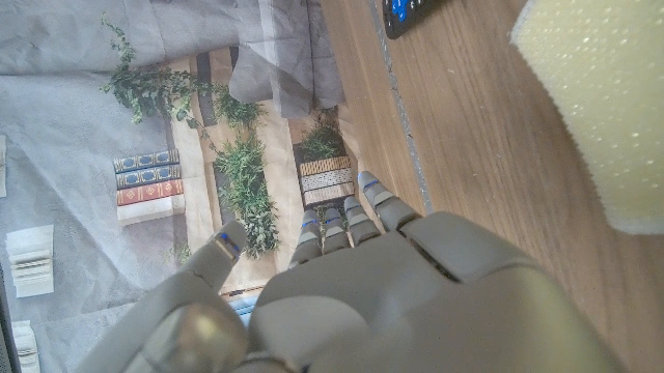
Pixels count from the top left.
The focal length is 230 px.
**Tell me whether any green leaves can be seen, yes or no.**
Yes, there are.

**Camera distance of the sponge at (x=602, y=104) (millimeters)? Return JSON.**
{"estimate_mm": 88}

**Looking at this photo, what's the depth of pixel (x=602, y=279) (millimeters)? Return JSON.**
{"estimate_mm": 124}

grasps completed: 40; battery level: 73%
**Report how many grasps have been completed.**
40 grasps

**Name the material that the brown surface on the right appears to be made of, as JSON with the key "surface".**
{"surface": "wood"}

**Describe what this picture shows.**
A grey robotic hand reaches over a wood-grain surface and a printed backdrop showing books and green plants, with a pale yellow textured item at the right.

